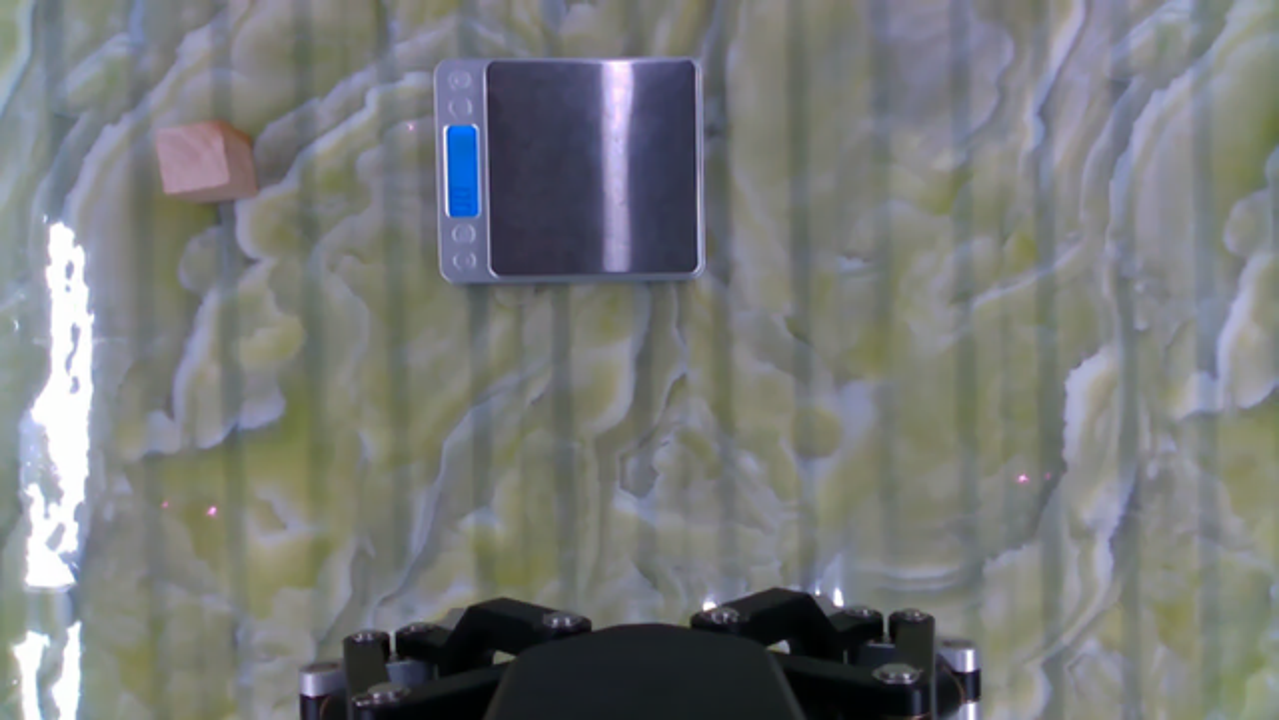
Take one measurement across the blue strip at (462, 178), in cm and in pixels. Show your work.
Real span ≈ 4.3 cm
Endpoints: (462, 127), (462, 217)
Span in pixels = 217 - 127 = 90 px
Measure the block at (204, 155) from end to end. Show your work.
Real span ≈ 3.7 cm
Endpoints: (200, 122), (211, 203)
Span in pixels = sqrt((211 - 200)^2 + (203 - 122)^2) = 82 px
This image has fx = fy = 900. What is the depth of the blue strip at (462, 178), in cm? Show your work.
Distance from the camera = focal length * real span / span in pixels = 900 * 4.3 / 90 = 43.0 cm
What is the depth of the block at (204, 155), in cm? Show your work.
Distance from the camera = focal length * real span / span in pixels = 900 * 3.7 / 82 = 40.6 cm
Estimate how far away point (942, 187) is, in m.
0.448
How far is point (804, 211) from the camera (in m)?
0.446
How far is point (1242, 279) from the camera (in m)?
0.452
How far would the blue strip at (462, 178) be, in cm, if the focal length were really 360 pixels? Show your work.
Distance from the camera = focal length * real span / span in pixels = 360 * 4.3 / 90 = 17.2 cm
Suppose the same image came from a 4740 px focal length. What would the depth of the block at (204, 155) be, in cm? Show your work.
Distance from the camera = focal length * real span / span in pixels = 4740 * 3.7 / 82 = 213.9 cm
